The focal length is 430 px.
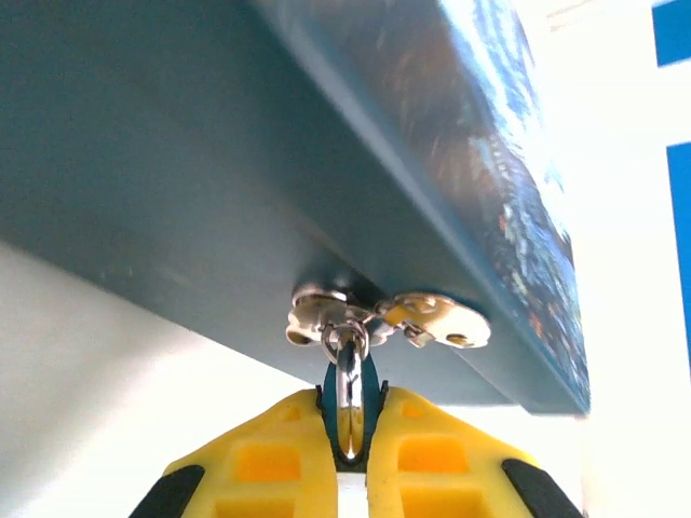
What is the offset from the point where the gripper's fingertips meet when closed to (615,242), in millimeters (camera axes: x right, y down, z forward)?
(376, -57, 495)

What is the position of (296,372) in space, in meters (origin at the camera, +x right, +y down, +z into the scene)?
(-0.016, 0.037, 0.138)

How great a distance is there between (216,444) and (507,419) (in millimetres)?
318

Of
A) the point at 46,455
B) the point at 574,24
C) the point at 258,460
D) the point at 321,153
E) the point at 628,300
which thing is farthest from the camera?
the point at 574,24

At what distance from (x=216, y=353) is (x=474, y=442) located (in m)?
0.081

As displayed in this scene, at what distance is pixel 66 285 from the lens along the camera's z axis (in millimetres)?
94

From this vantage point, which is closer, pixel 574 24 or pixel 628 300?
pixel 628 300

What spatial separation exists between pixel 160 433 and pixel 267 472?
0.193 feet

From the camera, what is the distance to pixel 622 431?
55.9 cm

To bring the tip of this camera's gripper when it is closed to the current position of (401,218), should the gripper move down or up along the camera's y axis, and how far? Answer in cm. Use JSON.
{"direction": "up", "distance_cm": 4.0}

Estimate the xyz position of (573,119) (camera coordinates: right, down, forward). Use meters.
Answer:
(0.346, -0.211, 0.639)

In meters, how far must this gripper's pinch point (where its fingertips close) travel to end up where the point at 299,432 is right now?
0.023

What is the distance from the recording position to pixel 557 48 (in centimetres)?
66.5

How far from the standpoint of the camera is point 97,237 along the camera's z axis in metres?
0.073

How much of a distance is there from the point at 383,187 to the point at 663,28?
76.4 cm

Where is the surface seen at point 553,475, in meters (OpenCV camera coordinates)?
(0.216, 0.226, 0.437)

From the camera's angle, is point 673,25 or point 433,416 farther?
point 673,25

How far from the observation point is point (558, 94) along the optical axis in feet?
2.157

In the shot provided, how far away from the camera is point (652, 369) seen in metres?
0.547

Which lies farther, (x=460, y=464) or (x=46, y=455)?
(x=46, y=455)

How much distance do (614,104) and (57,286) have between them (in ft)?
2.385

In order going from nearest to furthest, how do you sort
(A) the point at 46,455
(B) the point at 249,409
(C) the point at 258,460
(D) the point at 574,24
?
1. (C) the point at 258,460
2. (A) the point at 46,455
3. (B) the point at 249,409
4. (D) the point at 574,24

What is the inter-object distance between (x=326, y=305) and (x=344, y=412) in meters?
0.019

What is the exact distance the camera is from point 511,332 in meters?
0.078

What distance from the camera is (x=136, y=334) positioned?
10.6 centimetres

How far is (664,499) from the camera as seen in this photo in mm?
526

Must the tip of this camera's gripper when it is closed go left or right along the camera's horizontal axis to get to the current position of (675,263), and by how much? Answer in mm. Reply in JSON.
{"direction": "right", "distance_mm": 428}
